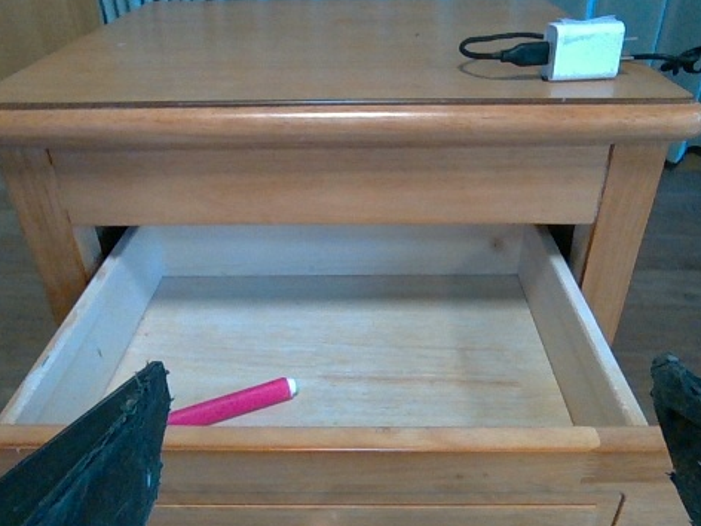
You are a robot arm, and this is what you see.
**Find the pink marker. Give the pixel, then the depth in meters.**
x=233, y=403, 0.411 metres

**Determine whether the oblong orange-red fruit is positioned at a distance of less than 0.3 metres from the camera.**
no oblong orange-red fruit visible

